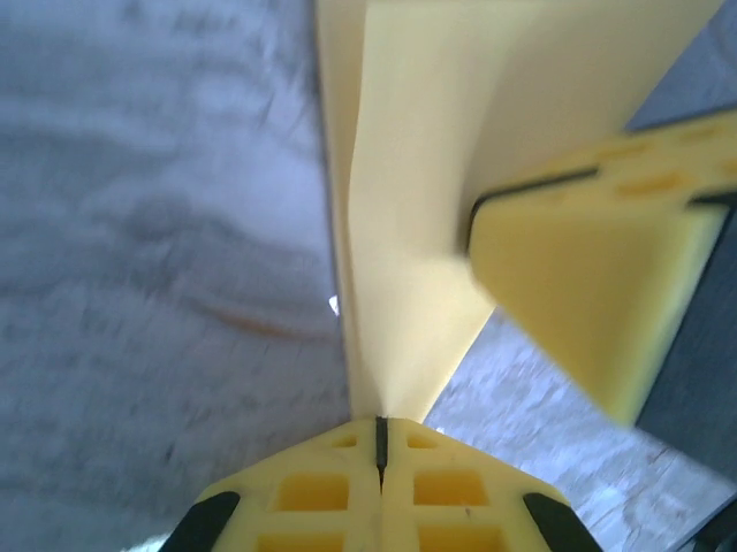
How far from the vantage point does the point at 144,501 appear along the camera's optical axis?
2.87 inches

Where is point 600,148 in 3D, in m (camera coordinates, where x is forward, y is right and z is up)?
(0.091, 0.046, 0.026)

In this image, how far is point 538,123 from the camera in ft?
0.293

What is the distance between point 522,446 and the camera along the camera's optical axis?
0.127 metres

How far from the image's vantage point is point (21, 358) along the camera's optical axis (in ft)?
0.189

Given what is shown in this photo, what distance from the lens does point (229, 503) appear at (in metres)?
0.060

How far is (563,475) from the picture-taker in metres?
0.146

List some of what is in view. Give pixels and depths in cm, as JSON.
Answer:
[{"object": "sheet", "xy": [420, 173], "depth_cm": 7.9}]

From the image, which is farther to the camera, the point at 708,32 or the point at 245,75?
the point at 708,32

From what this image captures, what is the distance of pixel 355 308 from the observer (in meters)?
0.082

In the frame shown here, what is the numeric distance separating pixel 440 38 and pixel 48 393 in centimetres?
7.9

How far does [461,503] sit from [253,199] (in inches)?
2.26

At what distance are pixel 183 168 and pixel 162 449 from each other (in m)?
0.044

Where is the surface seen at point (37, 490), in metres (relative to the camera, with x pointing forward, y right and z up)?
(0.064, -0.048, -0.031)

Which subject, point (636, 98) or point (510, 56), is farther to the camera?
point (636, 98)

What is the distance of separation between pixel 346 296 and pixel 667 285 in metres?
0.048

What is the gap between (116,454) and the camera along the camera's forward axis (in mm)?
68
